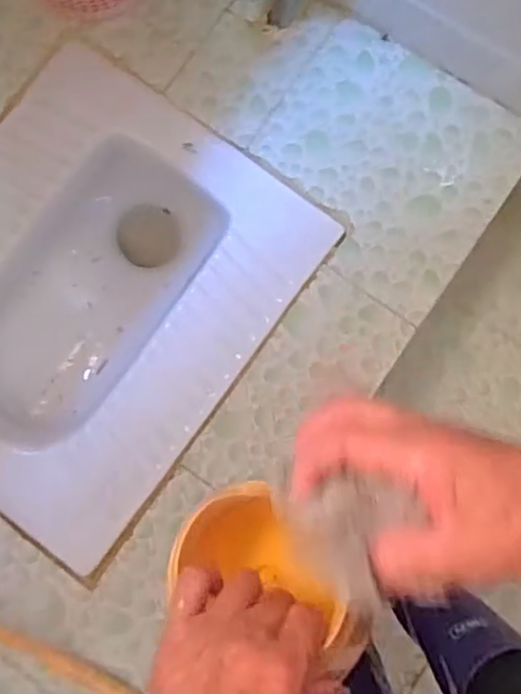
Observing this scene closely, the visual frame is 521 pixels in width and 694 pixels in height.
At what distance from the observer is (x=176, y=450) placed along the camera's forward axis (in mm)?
788

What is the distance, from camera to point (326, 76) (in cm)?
76.8

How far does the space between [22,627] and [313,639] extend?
55.3cm

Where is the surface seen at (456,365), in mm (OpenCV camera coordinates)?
(283, 21, 984)

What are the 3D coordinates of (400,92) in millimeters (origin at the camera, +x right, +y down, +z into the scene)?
(172, -314, 776)

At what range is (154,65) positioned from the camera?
77.4cm

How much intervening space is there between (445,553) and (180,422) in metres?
0.513

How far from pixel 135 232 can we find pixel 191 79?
0.233 m

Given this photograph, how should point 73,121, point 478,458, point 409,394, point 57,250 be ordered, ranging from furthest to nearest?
point 409,394
point 57,250
point 73,121
point 478,458

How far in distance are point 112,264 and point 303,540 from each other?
638mm

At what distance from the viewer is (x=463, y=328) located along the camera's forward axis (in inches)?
38.55

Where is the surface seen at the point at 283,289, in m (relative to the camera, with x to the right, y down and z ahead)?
(0.026, -0.073, 0.788)

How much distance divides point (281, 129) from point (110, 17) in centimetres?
25.1

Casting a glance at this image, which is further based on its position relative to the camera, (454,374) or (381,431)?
(454,374)

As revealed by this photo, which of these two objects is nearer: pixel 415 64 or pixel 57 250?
pixel 415 64

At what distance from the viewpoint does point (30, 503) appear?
0.781 metres

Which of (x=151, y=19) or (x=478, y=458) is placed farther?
(x=151, y=19)

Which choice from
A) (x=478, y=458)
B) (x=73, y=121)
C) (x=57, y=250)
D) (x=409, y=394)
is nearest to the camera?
(x=478, y=458)

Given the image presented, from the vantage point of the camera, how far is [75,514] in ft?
2.581

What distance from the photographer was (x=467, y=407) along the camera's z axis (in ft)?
3.234

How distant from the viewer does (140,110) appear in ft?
2.610

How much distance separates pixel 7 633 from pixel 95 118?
0.623 m

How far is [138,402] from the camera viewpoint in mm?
782
